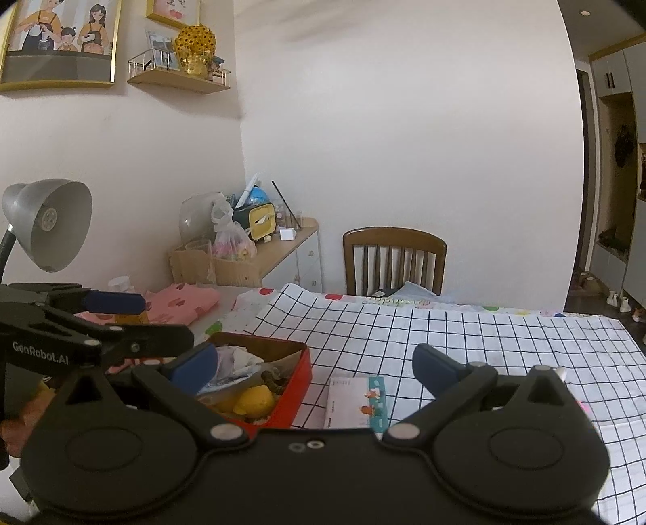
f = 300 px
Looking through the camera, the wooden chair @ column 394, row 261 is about 129.5 centimetres away.
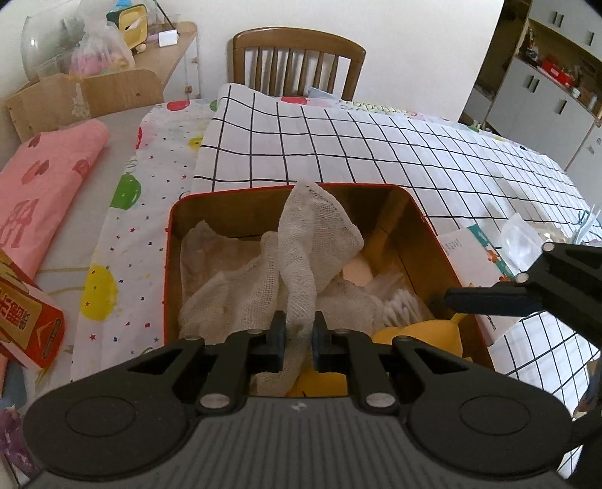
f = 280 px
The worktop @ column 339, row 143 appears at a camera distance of 34.8 centimetres.
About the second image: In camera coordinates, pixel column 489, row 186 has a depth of 35.8 centimetres.
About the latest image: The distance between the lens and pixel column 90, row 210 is 23.9 centimetres.
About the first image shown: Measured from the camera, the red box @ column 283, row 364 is 43.7 centimetres away.
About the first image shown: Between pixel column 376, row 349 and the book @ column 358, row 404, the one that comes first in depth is the book @ column 358, row 404.
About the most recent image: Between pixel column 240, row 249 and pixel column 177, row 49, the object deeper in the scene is pixel column 177, row 49.
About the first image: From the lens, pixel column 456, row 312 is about 62.4 centimetres away.
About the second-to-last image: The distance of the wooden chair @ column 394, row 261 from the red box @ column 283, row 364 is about 96.3 centimetres.
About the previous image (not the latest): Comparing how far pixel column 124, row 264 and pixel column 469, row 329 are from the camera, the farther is pixel column 124, row 264.
